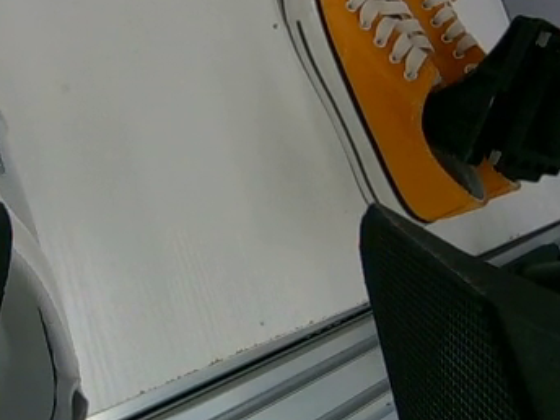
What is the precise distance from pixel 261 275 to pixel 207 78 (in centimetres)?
12.9

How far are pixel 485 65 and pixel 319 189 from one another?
0.439 feet

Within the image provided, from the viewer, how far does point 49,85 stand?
326mm

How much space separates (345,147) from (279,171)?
75mm

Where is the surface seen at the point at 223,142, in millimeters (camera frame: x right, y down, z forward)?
(-36, -43, 403)

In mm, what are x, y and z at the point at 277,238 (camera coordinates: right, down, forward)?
(-2, 18, 415)

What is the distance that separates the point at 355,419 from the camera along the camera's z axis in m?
0.42

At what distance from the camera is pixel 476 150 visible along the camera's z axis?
0.43 meters

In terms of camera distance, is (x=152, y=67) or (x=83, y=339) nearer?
(x=83, y=339)

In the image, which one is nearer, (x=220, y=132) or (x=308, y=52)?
(x=220, y=132)

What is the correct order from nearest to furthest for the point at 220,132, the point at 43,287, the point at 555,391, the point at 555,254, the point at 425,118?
the point at 555,391
the point at 43,287
the point at 220,132
the point at 425,118
the point at 555,254

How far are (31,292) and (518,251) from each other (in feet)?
1.63

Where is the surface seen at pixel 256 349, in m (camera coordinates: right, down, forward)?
(-0.015, 0.081, 0.384)

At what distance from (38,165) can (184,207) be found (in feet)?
0.30

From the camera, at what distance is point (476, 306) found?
9.7cm

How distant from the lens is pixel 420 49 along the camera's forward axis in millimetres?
472

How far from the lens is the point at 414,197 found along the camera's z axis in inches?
18.32

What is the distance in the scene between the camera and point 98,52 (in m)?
0.35

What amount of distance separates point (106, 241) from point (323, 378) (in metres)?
0.17

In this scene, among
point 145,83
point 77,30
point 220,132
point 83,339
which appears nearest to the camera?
point 83,339

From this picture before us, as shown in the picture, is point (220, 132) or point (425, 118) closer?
point (220, 132)

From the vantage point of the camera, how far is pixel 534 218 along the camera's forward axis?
2.168 feet

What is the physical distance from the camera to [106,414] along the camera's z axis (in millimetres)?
312
